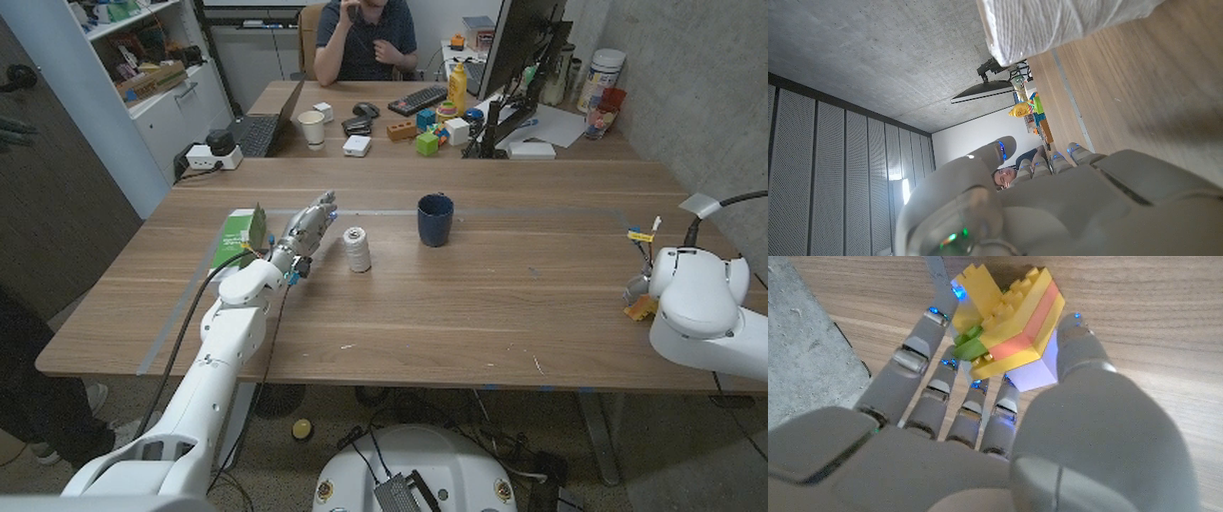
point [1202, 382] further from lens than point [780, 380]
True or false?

false

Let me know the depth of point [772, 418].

Point [772, 418] sits about 12.2 in away.

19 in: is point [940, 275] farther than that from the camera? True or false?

false

